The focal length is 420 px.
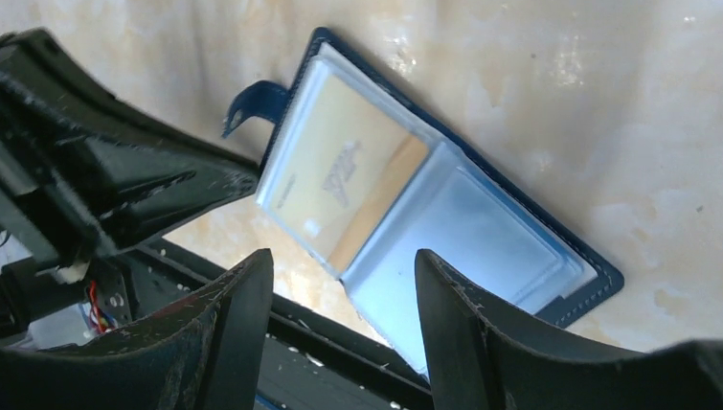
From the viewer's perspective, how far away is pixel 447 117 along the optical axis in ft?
0.540

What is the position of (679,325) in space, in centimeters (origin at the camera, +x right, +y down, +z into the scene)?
(10.7, 4.0, 14.0)

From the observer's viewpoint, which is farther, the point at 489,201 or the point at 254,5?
the point at 254,5

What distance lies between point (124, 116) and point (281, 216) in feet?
0.295

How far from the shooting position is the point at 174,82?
0.261 meters

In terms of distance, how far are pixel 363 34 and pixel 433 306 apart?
11.8 centimetres

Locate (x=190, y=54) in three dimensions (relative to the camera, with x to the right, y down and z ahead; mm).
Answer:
(-103, -90, 244)

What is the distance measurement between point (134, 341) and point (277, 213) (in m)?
0.155

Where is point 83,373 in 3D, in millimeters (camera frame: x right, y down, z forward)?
(-29, 18, 43)

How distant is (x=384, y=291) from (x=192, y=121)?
0.541ft

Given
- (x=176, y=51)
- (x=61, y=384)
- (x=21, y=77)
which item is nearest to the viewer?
(x=61, y=384)

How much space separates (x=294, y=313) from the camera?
0.877 feet

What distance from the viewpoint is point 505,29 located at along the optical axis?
14.3cm

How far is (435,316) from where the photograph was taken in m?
0.116

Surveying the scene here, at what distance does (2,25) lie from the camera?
0.396 metres

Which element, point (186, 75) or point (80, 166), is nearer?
point (80, 166)

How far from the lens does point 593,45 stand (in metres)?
0.130

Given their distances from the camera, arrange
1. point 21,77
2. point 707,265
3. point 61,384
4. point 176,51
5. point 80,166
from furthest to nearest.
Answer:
point 176,51, point 80,166, point 21,77, point 707,265, point 61,384

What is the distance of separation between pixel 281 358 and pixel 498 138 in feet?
0.689

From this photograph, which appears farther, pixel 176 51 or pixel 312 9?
pixel 176 51

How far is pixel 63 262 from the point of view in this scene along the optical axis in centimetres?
18.8

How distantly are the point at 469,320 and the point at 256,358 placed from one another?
66 millimetres

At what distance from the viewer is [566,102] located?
139 millimetres
